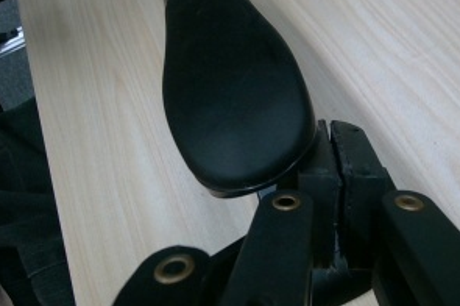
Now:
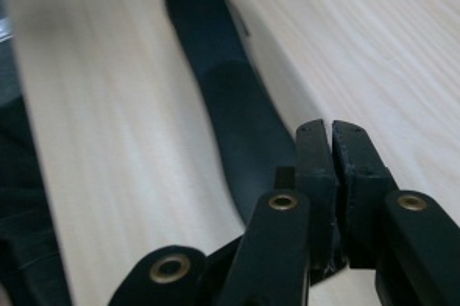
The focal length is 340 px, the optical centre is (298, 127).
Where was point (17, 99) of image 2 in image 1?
[29, 100]
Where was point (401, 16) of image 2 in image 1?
[430, 9]
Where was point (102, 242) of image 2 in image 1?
[109, 253]
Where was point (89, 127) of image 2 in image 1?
[98, 130]
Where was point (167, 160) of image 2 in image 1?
[178, 165]
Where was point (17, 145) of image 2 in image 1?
[27, 149]
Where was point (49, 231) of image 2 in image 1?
[56, 239]
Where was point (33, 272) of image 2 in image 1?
[39, 283]
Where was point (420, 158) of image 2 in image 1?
[453, 165]
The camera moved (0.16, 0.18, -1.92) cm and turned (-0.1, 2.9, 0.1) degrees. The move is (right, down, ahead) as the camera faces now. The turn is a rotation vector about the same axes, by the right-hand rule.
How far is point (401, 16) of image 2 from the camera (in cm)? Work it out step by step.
Match in image 1: (430, 9)
Lens distortion: small
Without the rotation = (430, 9) rotated by (0.1, -2.9, -0.1) degrees = (410, 10)
Disparity in x = 410 − 401 = 9 px, too small to triangulate
Depth ≈ 27.5 cm
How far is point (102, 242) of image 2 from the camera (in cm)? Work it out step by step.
Match in image 1: (109, 253)
Lens distortion: small
Without the rotation = (109, 253) rotated by (0.1, -2.9, -0.1) degrees = (86, 256)
Disparity in x = 86 − 102 = -16 px
Pixels from centre = 86 − 298 = -212 px
Depth = (focal length × move right − pixels from centre × move ahead) ÷ disparity = (340 × 0.16 − (-212) × (-1.92)) ÷ (-16) = (54.4 − 407.04) ÷ (-16) = -352.64 ÷ (-16) = 22.0 cm
